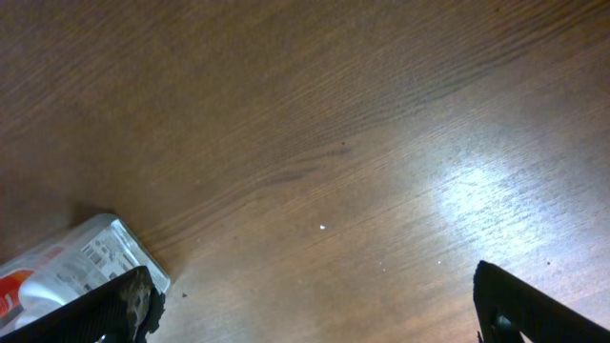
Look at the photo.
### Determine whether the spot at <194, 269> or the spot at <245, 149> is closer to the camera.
The spot at <245, 149>

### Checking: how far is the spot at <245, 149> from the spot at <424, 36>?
18.2 cm

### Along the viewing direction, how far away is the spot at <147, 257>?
32.3 cm

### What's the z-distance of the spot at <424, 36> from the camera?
25.2 cm

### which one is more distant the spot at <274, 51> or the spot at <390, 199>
The spot at <390, 199>

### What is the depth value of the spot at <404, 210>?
31.0 cm

